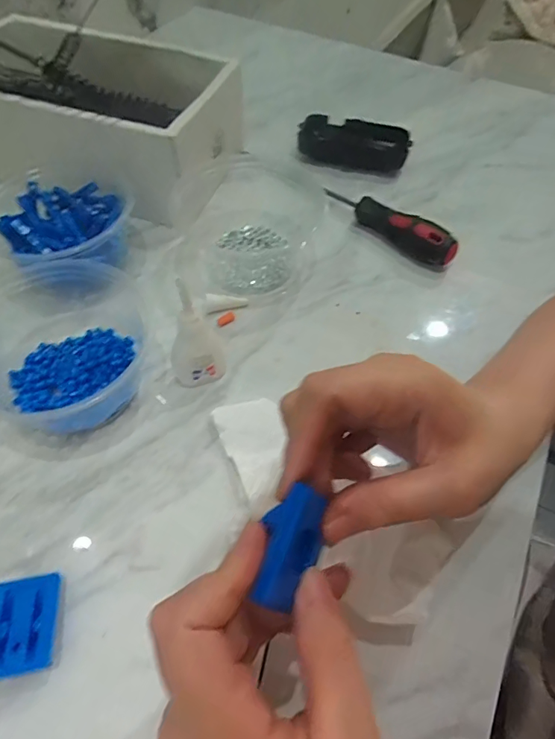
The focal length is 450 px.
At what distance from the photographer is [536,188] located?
18.26 inches

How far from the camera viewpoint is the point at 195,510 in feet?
0.894

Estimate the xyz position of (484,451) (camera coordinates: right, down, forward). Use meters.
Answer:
(0.089, 0.035, 0.195)

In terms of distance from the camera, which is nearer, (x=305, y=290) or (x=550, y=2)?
(x=305, y=290)

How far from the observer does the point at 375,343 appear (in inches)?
13.65

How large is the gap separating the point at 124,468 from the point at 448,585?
0.664 ft

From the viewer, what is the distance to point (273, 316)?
14.05 inches

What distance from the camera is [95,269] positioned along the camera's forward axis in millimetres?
352

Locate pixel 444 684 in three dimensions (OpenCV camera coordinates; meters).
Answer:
(0.084, 0.158, 0.228)

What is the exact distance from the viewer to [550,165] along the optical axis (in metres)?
0.474

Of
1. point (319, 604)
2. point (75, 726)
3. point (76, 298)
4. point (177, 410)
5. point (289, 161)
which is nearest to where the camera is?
point (319, 604)

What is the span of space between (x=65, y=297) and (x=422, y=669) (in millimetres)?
340

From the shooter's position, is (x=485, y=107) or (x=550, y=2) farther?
(x=550, y=2)

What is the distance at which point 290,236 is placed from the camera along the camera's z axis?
398mm

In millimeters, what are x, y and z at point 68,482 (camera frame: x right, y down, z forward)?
(-127, 69, 277)

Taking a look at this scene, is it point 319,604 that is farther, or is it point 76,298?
point 76,298

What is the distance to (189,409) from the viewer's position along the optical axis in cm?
31.0

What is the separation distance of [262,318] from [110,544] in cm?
18.9

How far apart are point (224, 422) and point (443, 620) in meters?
0.167

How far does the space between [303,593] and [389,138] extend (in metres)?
0.436

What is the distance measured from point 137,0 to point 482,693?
0.777m

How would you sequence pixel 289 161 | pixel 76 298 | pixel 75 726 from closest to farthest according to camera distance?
pixel 75 726 < pixel 76 298 < pixel 289 161

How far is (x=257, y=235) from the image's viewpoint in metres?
0.392
